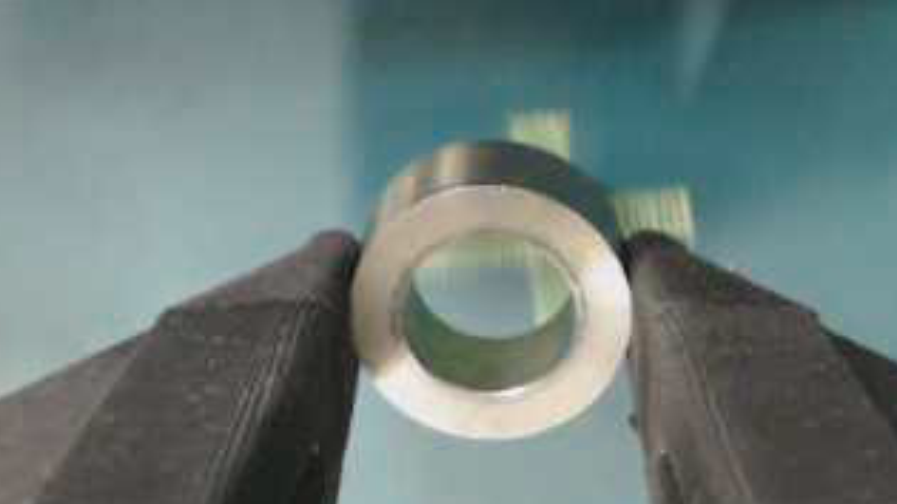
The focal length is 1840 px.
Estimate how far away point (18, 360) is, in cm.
18.5
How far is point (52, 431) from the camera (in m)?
0.103
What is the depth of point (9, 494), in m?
0.094
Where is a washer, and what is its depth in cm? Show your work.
Position in the image: (457, 380)
Edges: (492, 143), (492, 437)
Size in pixels = 437 − 143 = 294 px
True size ≈ 2.6 cm
Distance = focal length × true size ÷ size in pixels = 1840 × 2.6 ÷ 294 = 16.3 cm
